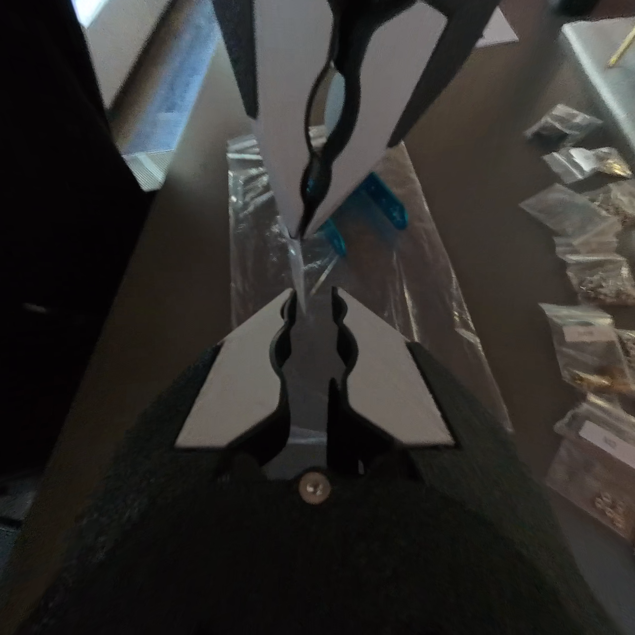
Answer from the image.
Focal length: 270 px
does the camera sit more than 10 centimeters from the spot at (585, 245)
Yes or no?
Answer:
Yes.
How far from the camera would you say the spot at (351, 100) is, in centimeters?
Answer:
10.6 centimeters.
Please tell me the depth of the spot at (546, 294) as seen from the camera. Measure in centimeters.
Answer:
19.2 centimeters.
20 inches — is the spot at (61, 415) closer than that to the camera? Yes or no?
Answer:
Yes.
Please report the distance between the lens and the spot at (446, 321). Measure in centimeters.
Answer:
19.2 centimeters.
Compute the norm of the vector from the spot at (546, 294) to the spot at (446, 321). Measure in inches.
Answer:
2.9 inches.
